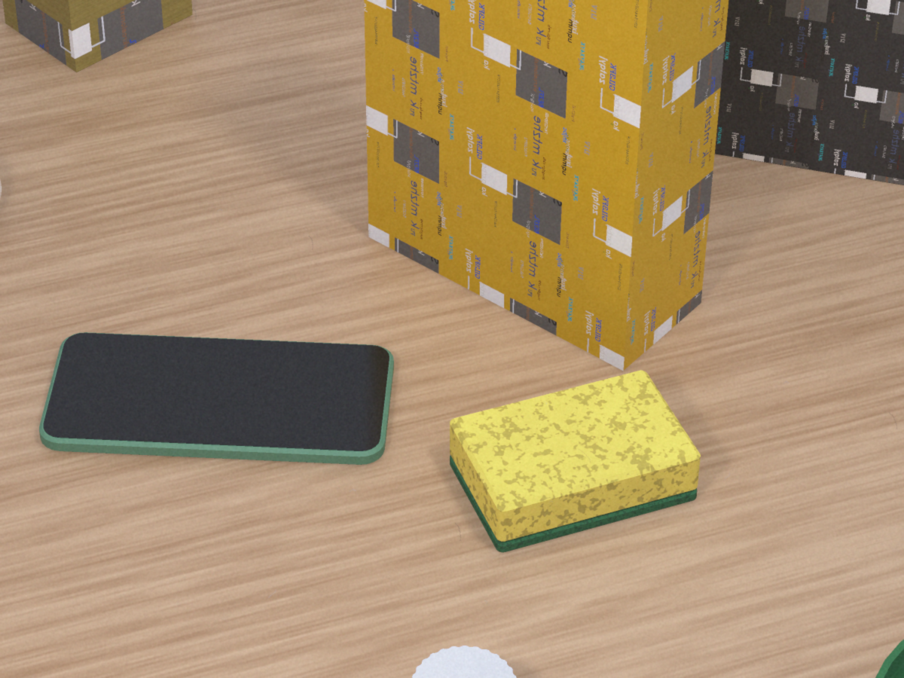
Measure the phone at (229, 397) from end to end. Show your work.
Physical size ≈ 15.8 cm
Edges: (48, 390), (388, 405)
Size in the image = sqrt((388 - 48)^2 + (405 - 390)^2) = 340 px
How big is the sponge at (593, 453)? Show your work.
Physical size ≈ 10.2 cm
Edges: (463, 489), (683, 429)
Size in the image = sqrt((683 - 463)^2 + (489 - 429)^2) = 228 px
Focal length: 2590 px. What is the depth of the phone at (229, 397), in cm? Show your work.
Depth = focal length * physical size / size in the image = 2590 * 15.8 / 340 = 120.4 cm
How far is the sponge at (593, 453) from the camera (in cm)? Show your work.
Depth = focal length * physical size / size in the image = 2590 * 10.2 / 228 = 115.9 cm
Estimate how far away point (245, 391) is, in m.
1.20
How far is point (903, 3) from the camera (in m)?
1.26
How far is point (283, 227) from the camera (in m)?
1.31
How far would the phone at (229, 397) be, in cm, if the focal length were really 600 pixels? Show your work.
Depth = focal length * physical size / size in the image = 600 * 15.8 / 340 = 27.9 cm
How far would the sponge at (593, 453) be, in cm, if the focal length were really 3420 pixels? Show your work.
Depth = focal length * physical size / size in the image = 3420 * 10.2 / 228 = 153.0 cm
